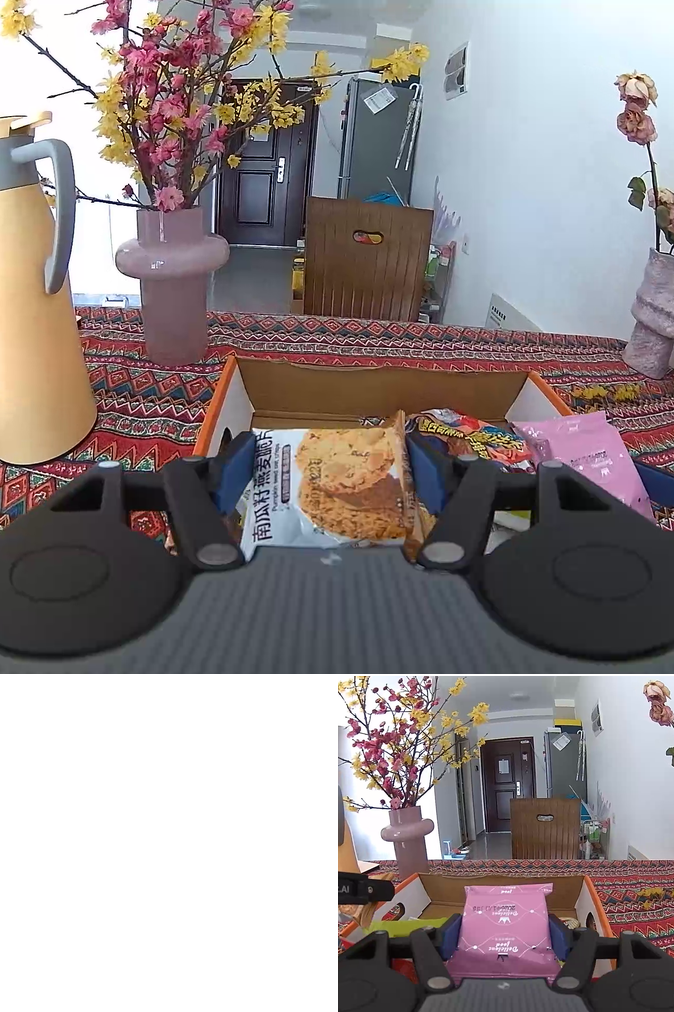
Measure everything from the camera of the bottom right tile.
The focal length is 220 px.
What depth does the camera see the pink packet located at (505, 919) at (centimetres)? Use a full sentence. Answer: Relative to the camera, the pink packet located at (505, 919) sits at a depth of 12.9 cm.
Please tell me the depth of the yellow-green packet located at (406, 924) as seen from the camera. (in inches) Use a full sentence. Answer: In this image, the depth of the yellow-green packet located at (406, 924) is roughly 9.6 in.
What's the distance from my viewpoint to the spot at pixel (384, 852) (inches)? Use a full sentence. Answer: The spot at pixel (384, 852) appears at a camera distance of 111.6 in.
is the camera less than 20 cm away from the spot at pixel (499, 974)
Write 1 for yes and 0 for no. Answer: 1
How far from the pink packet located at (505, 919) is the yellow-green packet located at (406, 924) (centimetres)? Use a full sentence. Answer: The straight-line distance between the yellow-green packet located at (406, 924) and the pink packet located at (505, 919) is 17.9 cm.
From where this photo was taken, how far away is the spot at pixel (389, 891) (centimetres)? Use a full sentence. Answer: The range from the camera to the spot at pixel (389, 891) is 14.5 cm.
